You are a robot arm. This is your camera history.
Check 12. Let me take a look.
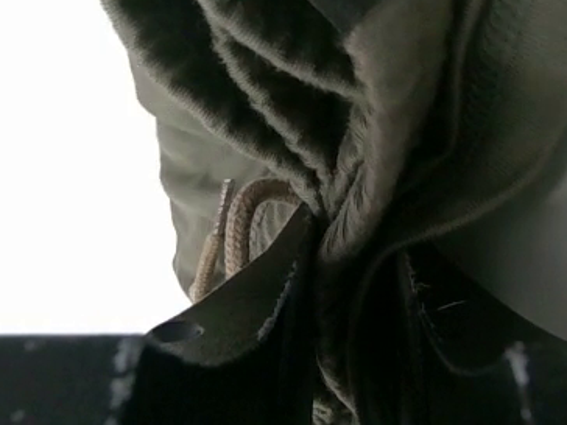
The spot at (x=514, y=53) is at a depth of 10.7 cm.
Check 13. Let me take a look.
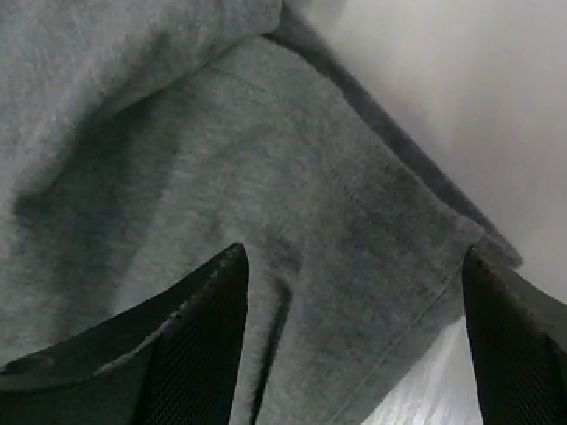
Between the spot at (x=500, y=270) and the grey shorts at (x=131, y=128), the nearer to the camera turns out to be the spot at (x=500, y=270).
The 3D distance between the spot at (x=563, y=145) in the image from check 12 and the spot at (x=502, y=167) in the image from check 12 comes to 1.3 cm.
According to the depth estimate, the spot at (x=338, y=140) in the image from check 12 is 12.5 cm from the camera.
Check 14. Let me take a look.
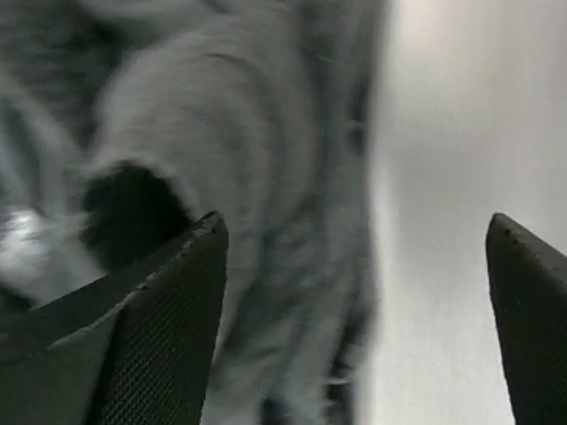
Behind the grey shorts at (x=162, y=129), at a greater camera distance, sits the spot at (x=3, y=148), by 8.7 cm.
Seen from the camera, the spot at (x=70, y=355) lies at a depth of 7.4 cm.
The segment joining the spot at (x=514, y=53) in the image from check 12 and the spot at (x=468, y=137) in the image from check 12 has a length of 1.9 cm.
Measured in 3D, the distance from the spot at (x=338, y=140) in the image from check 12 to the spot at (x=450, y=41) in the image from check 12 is 3.1 cm.
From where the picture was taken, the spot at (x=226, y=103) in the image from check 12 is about 13.3 cm away.
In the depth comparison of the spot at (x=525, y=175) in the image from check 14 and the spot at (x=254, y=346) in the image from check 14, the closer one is the spot at (x=525, y=175) in the image from check 14.
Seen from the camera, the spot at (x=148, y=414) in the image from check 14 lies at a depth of 9.7 cm.
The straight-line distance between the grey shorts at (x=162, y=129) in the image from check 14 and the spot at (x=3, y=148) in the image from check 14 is 11.9 cm.
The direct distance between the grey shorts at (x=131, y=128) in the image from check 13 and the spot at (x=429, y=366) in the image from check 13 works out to 10.9 cm.
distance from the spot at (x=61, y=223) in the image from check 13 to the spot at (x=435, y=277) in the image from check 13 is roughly 10.7 cm
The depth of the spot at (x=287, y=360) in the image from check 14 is 21.2 cm.
